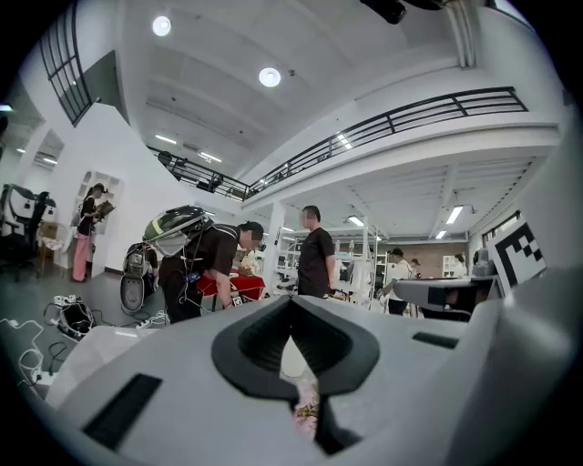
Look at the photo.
Prompt: Quick one: the surface at (294, 188) or the surface at (373, 157), which is farther out from the camera? Answer in JSON.
Response: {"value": "surface at (294, 188)"}

Prompt: Give me the depth of the surface at (242, 192). Use cm. Answer in JSON.
Response: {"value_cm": 517}

Prompt: is the surface at (394, 197) further away than 100 centimeters from cam
Answer in JSON.
Response: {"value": true}

Prompt: what is the distance from camera to the surface at (225, 162) minus the distance to the surface at (335, 160)
Use cm. Answer in JSON.
Response: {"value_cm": 479}

Prompt: Checking: how far is the surface at (275, 139) from my camera right now (cm)? Answer in JSON.
Response: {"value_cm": 459}

Prompt: I'm wondering how far the surface at (242, 192) is from the surface at (394, 197). Use cm. Answer in JSON.
Response: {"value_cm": 501}

